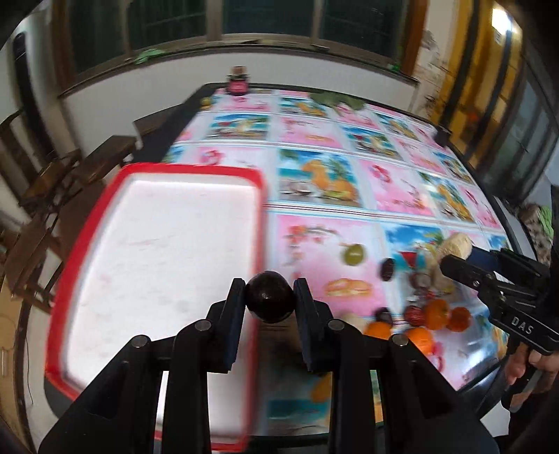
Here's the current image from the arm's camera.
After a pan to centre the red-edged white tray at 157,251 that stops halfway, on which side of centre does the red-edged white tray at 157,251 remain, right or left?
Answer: left
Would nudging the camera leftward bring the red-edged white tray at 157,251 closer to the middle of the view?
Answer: yes
